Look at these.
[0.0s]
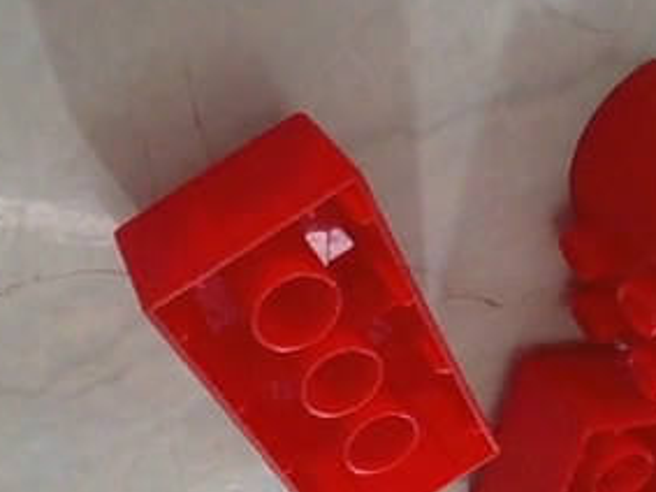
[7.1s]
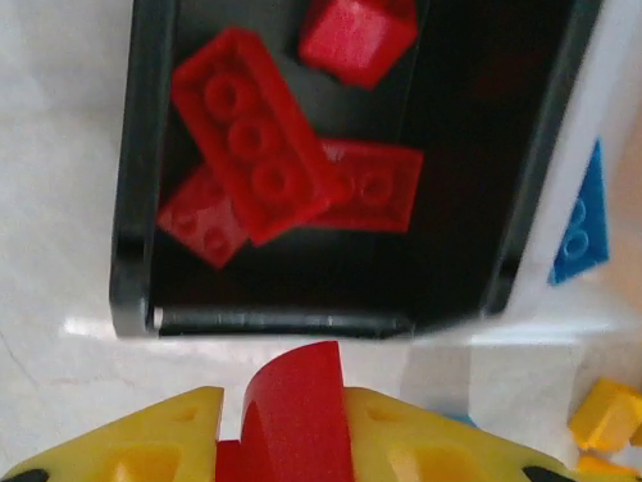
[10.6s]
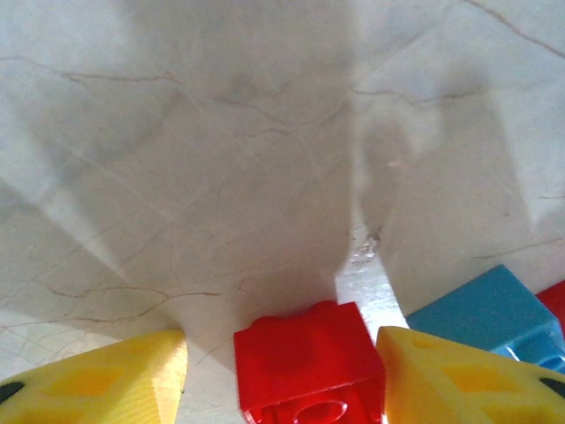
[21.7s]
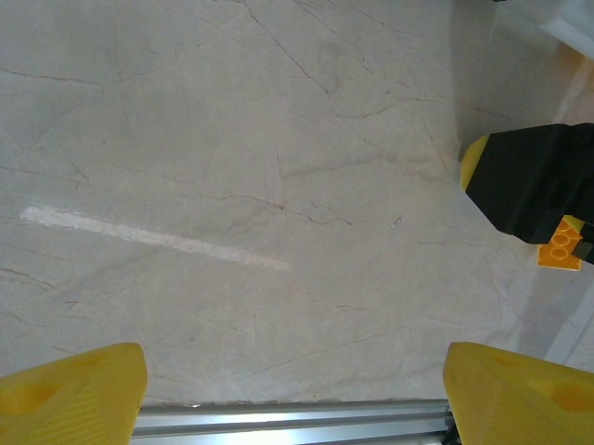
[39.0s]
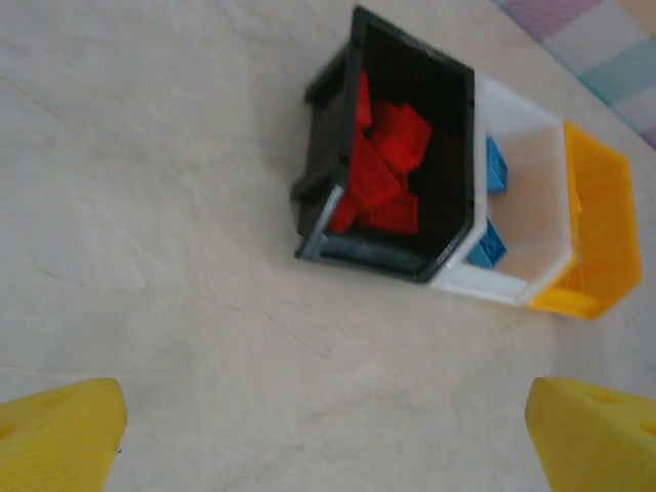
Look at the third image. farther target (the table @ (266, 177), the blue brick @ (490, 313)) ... The blue brick
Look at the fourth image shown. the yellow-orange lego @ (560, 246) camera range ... 12.2 in
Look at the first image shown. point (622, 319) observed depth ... 6.2 in
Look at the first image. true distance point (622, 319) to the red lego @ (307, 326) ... 2.4 in
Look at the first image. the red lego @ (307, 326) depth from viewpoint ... 4.9 in
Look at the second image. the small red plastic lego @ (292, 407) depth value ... 3.1 in
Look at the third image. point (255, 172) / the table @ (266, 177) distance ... 0.1 in
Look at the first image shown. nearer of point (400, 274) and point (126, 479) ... Point (400, 274)
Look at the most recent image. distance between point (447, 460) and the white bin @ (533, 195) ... 10.1 in
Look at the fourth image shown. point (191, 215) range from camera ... 7.5 in
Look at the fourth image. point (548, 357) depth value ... 18.1 in
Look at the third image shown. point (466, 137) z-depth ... 2.7 in
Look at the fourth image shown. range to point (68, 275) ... 7.0 in
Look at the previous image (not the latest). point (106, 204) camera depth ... 6.7 in
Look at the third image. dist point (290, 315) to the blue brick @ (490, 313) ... 2.1 in
